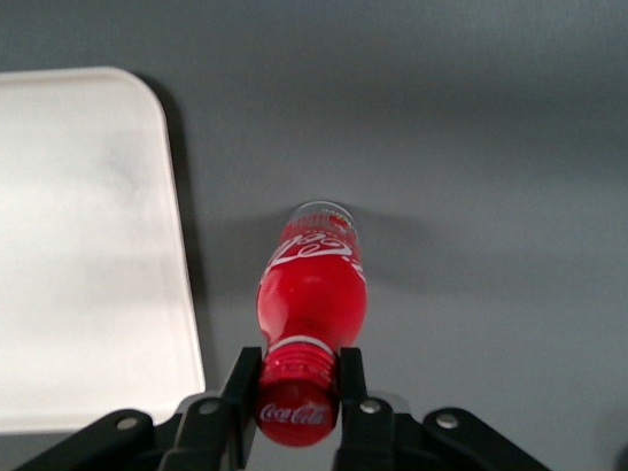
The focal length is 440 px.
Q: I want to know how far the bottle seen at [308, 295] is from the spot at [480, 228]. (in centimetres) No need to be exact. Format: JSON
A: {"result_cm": 18}
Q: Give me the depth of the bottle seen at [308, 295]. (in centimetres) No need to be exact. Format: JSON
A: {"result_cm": 18}
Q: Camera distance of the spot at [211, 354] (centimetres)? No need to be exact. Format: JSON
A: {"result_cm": 34}
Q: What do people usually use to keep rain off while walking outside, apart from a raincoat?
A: An umbrella
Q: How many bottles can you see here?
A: Just one
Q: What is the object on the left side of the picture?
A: It's a white tray with rounded corners.
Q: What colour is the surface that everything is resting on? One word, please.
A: Grey
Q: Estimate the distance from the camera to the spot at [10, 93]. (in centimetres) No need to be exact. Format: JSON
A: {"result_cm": 28}
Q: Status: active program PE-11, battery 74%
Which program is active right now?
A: PE-11
